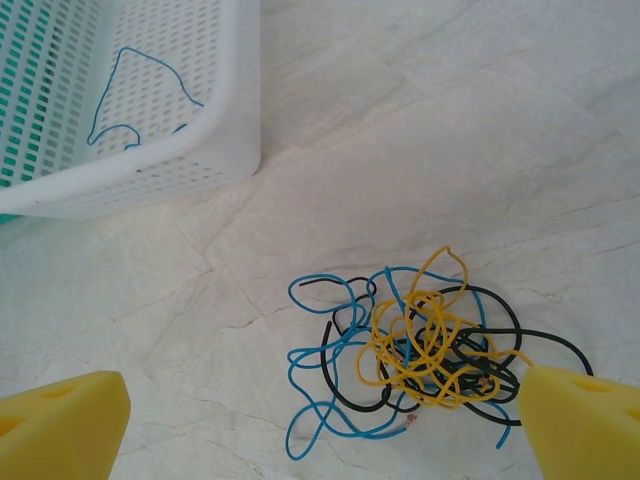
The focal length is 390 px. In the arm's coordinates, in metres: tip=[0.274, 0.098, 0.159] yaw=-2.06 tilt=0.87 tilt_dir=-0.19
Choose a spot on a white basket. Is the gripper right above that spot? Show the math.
White basket: pixel (61, 45)
Where the gripper would land: (403, 389)
Offset right in the picture ≈ -0.299 m
Offset up in the picture ≈ 0.320 m
Picture right, in the arm's axes = (cos(yaw), sin(yaw)) = (cos(-2.06), sin(-2.06)) = (-0.470, -0.883)
Picture up, in the arm's axes = (-sin(yaw), cos(yaw)) = (0.883, -0.470)
Move = offset right × picture right + offset up × picture up = -0.299 × (-0.470, -0.883) + 0.320 × (0.883, -0.470) = (0.423, 0.114) m
Goal = tip + move = (0.274, 0.098) + (0.423, 0.114) = (0.697, 0.212) m
Distance to move = √(0.423² + 0.114²) = 0.438 m
Lined up (within 0.02 m)? 0.438 ≥ 0.02, so no
